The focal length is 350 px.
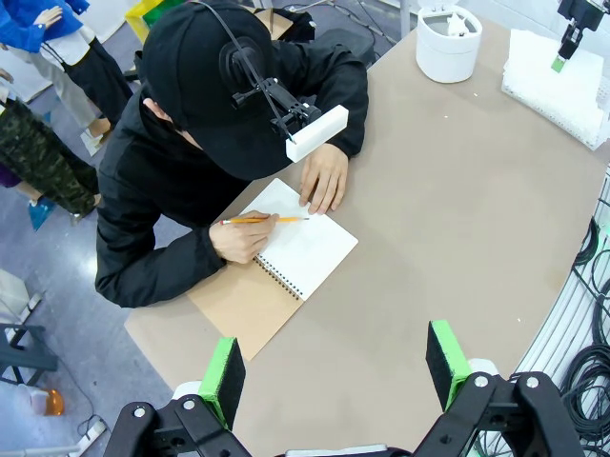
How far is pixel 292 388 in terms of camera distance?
521mm

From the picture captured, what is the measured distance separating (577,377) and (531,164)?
0.474 m

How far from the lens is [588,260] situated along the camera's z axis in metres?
0.592

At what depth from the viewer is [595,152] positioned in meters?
0.561

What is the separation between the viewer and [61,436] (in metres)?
1.354

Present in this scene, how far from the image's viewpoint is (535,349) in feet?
1.900

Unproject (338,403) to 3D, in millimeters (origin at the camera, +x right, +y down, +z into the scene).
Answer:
(55, 269, 500)

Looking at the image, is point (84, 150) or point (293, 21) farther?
point (84, 150)

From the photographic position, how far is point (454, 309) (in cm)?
52.0

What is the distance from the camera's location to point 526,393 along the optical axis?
7.6cm

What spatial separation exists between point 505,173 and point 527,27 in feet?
5.047

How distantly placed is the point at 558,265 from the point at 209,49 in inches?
25.36

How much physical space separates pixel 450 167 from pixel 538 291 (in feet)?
0.939

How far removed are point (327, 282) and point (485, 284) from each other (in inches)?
10.73

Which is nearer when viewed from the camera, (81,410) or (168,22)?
(168,22)

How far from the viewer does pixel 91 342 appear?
5.029 ft

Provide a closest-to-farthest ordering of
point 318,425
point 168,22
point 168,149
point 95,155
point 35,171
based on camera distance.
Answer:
point 168,22, point 318,425, point 168,149, point 35,171, point 95,155

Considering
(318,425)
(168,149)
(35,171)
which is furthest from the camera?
(35,171)

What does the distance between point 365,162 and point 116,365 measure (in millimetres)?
1557

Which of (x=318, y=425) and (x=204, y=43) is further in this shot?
(x=318, y=425)

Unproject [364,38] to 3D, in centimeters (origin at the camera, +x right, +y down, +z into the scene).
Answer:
(28.7, -92.9, 144.6)

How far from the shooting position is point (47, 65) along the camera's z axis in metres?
1.300

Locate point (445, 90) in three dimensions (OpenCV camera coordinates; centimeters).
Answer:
(31.4, -31.7, 67.8)
